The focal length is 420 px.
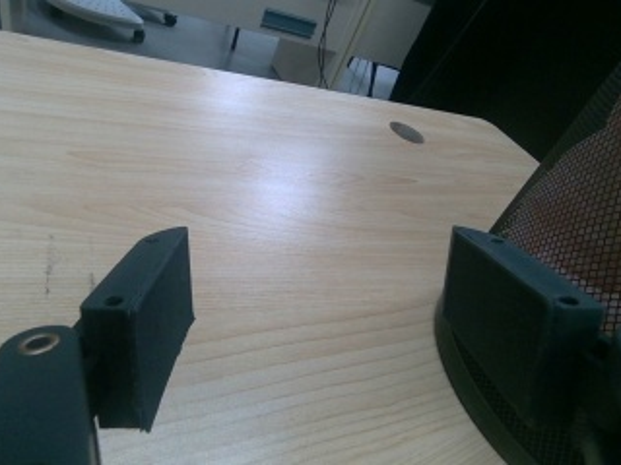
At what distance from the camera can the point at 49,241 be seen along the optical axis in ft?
0.735

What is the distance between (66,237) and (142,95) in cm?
18.9

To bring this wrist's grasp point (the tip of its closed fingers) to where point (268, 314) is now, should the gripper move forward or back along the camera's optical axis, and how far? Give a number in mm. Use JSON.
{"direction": "forward", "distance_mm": 134}

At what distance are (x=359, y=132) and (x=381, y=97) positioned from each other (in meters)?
1.822

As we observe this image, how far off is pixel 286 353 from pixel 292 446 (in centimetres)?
4.9

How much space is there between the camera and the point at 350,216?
0.358 m

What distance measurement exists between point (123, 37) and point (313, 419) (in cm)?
200.2

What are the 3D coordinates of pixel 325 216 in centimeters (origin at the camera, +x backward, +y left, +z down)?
(-34.4, -1.1, -1.3)

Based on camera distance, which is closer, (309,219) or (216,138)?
(309,219)

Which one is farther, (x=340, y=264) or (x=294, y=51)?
(x=294, y=51)

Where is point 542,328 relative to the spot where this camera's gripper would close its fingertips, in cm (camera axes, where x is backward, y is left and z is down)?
(4.1, -3.8, 0.8)

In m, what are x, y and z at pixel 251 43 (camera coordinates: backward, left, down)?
(-2.300, 0.330, -1.045)

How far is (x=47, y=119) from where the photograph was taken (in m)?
0.297

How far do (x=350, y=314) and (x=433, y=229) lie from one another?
15.8 cm

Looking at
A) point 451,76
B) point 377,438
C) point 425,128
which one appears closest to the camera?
point 377,438

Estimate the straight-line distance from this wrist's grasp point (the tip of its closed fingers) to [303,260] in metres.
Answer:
0.182

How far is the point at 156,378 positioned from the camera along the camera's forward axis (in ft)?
0.248

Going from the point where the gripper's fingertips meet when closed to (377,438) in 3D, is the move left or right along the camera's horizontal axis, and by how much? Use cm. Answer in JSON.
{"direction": "right", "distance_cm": 3.3}

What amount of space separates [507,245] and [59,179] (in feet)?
0.873

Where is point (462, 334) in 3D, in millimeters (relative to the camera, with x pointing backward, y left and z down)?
(-97, -34, 23)

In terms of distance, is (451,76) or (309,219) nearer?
(309,219)

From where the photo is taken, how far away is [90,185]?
0.875 ft

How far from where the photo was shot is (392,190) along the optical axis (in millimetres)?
420

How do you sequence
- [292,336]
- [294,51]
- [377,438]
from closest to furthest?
[377,438], [292,336], [294,51]

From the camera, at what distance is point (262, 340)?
233 mm

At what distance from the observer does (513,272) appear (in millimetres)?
81

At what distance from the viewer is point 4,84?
307 millimetres
